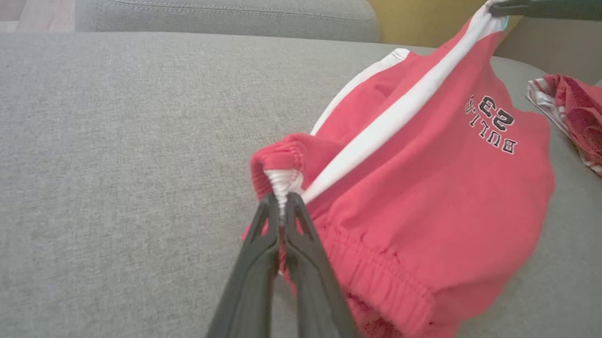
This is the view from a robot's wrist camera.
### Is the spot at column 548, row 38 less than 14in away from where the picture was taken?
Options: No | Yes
No

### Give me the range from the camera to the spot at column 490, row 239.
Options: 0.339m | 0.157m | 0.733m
0.157m

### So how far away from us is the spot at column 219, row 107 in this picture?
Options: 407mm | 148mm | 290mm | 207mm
207mm

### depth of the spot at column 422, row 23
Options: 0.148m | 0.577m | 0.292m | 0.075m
0.577m

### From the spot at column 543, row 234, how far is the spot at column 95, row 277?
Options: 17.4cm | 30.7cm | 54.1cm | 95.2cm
30.7cm

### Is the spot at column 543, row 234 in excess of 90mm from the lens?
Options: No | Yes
Yes

